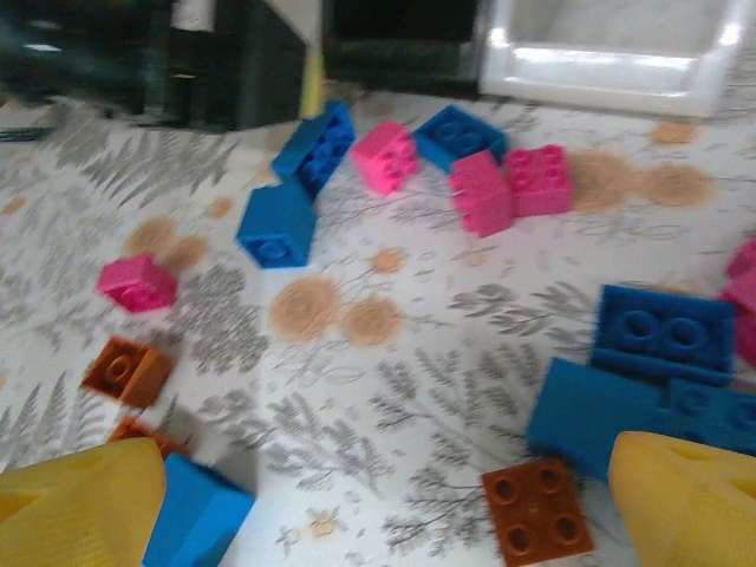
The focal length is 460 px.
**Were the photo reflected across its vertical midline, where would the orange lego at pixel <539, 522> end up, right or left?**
left

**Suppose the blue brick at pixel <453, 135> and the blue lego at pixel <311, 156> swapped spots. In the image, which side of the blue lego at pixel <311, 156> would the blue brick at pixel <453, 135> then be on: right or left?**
left

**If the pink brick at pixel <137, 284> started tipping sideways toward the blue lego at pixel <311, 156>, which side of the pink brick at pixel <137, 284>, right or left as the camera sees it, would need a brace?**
right

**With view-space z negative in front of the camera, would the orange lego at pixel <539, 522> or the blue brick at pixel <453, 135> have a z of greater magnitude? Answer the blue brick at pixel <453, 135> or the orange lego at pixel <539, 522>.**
the blue brick

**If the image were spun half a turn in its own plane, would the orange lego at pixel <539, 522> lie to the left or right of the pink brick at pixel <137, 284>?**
left

